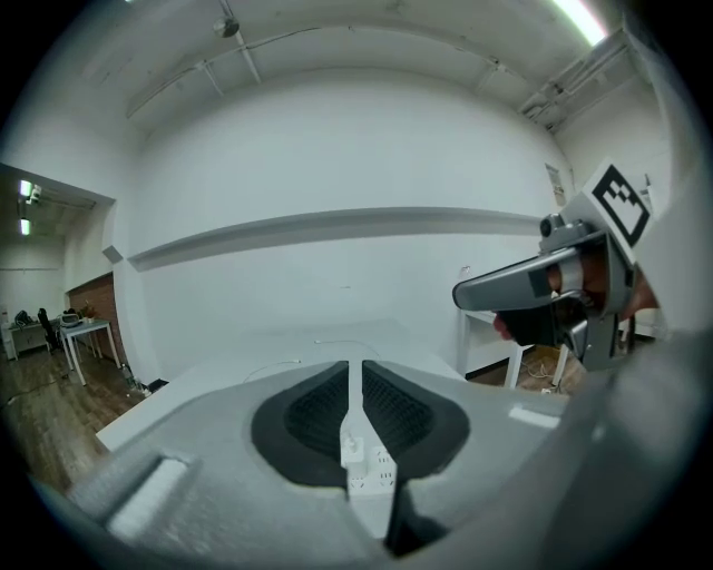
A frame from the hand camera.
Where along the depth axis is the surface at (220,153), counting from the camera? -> Roughly 971 mm.
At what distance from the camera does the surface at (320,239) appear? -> Roughly 1168 mm.
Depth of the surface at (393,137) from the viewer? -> Roughly 1000 mm.
